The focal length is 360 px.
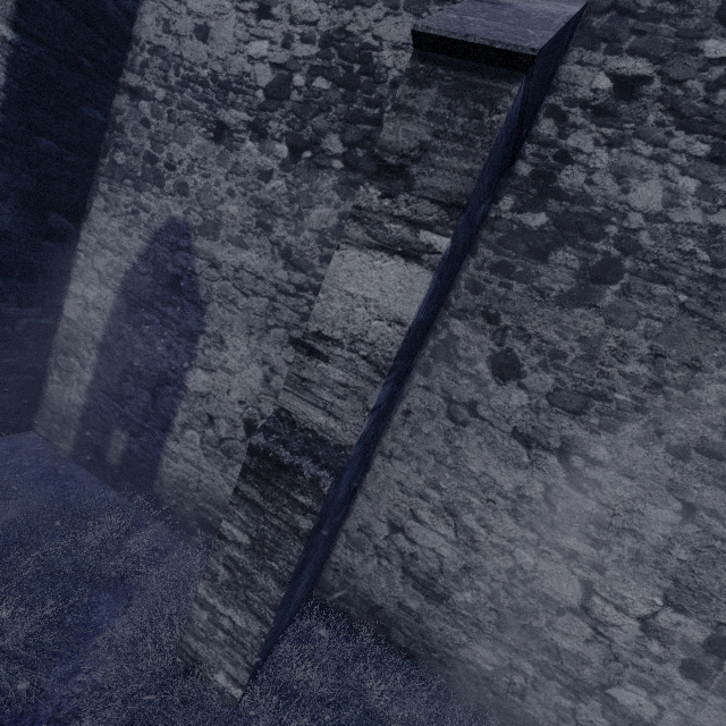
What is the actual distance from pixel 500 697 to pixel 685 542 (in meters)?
2.07

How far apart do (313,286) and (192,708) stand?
3.37m

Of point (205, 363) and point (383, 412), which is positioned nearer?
point (383, 412)

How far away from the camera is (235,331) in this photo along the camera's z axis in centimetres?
379

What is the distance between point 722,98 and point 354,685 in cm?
529

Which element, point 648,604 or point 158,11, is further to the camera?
point 158,11

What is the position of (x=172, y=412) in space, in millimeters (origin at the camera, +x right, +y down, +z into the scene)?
(-2151, 559, 4109)

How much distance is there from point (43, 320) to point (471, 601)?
5.66 metres

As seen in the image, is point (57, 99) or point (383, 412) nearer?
point (383, 412)

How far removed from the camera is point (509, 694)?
3.19 meters

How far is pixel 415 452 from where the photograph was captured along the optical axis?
3.29 metres

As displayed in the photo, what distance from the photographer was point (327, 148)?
3.34 metres

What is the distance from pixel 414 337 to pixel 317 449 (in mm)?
1002

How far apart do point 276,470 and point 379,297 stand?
126cm

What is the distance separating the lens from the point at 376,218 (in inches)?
84.9

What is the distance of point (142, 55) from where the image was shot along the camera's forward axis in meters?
3.89

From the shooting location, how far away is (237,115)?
3.60 meters

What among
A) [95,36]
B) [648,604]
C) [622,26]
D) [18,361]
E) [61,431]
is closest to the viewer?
[622,26]

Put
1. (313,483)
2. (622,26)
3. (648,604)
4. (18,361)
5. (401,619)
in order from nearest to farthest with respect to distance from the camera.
1. (313,483)
2. (622,26)
3. (648,604)
4. (401,619)
5. (18,361)

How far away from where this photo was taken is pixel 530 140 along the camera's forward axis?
284 cm

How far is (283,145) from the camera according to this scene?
3475 mm

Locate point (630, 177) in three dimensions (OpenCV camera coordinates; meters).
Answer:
(1.96, -1.36, 2.66)

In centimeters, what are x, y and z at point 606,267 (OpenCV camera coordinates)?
(184, -73, 275)
